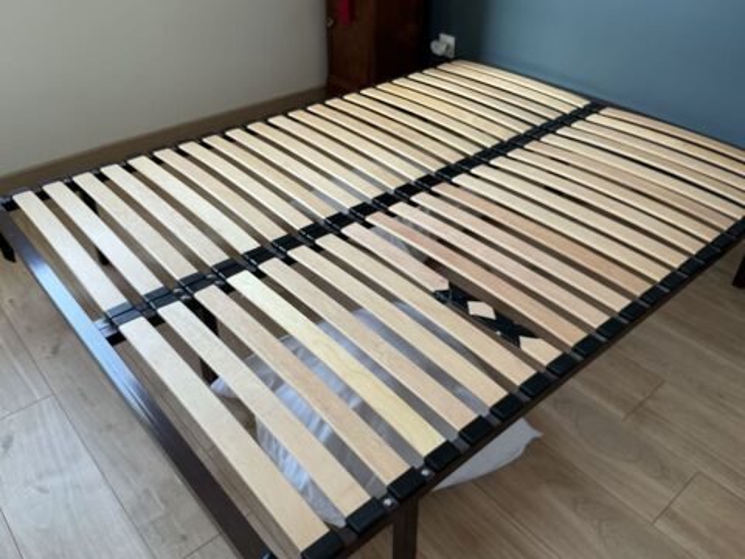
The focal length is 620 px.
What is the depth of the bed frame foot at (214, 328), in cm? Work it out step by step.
Edge pixels: (204, 307), (211, 383)
Actual size ~ 18.3 cm
Size in the image = sqrt((211 - 204)**2 + (383 - 307)**2) = 76 px
Depth = focal length * actual size / size in the image = 620 * 18.3 / 76 = 149.3 cm
